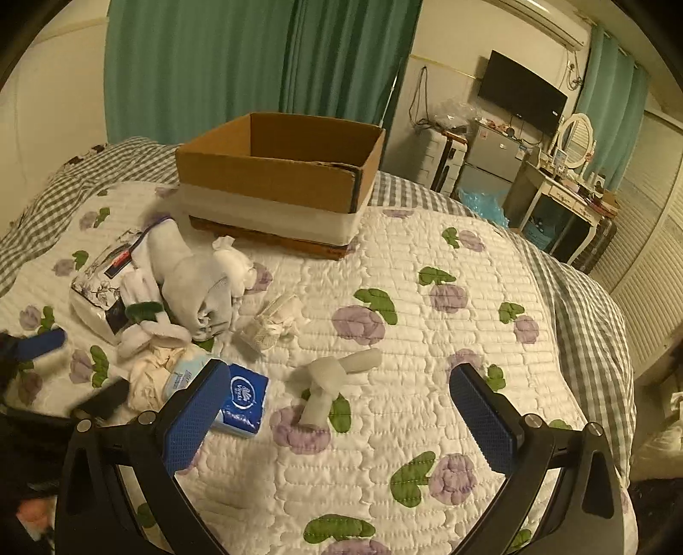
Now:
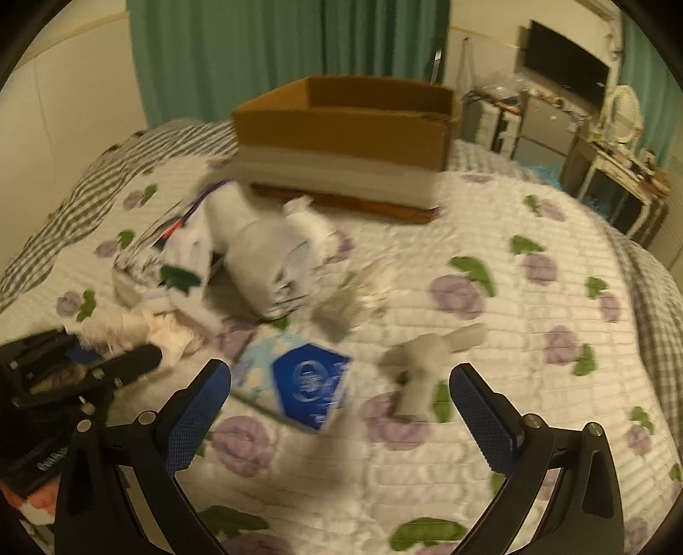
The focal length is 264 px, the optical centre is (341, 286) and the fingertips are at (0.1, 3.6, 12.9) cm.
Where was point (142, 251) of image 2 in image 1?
[96, 275]
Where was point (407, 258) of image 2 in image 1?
[316, 290]
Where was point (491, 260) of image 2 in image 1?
[397, 291]
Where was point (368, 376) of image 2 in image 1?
[277, 391]
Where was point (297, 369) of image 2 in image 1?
[232, 383]
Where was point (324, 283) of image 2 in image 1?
[243, 312]
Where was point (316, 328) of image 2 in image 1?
[235, 350]
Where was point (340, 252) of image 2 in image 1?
[259, 284]
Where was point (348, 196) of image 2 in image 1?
[270, 233]
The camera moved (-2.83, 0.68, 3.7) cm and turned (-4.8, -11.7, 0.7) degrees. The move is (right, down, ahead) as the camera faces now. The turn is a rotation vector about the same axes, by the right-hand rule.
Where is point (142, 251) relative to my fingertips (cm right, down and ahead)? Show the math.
Match in image 1: (96, 275)
Lens distortion: too large to triangulate
Depth by eye ≈ 17.3 cm
Right of the camera ≈ -16.7 cm
Down from the camera ≈ -2.9 cm
From the fingertips = (right, down, depth) - fingertips = (-16.7, -2.9, 17.3) - (0.1, 3.6, 12.9) = (-16.8, -6.5, 4.4) cm
Would closing now pinch that exact spot? no
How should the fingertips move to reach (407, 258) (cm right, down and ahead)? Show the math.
Match in image 1: (316, 290)
Lens distortion: small
Without the rotation = (316, 290) rotated by (4.8, 11.7, -0.7) degrees = (370, 268)
Parallax in x = 370 - 407 = -37 px
Pixels from centre = 370 - 341 = 29 px
Depth = (focal length * move right - pixels from centre * move ahead) / parallax = (264 * (-2.83) - 29 * 3.7) / (-37) = (-747.12 - 107.3) / (-37) = -854.42 / (-37) = 23.1 cm
Right of the camera = (x - centre x) * depth / focal length = (407 - 341) * 23.1 / 264 = 5.8 cm
Down from the camera = (y - centre y) * depth / focal length = (258 - 286) * 23.1 / 264 = -2.5 cm
From the fingertips = (right, down, depth) - fingertips = (5.8, -2.5, 23.1) - (0.1, 3.6, 12.9) = (5.7, -6.1, 10.2) cm
Would closing now pinch that exact spot? no
